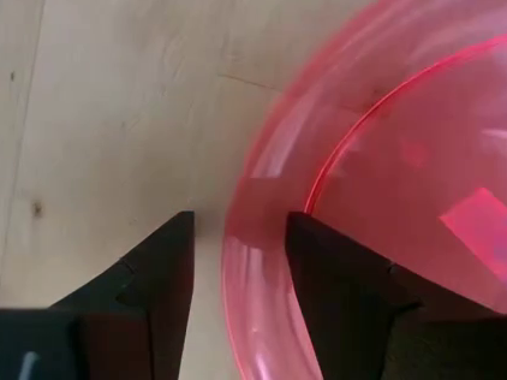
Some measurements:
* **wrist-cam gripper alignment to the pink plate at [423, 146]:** right by 1.7in; up by 1.1in
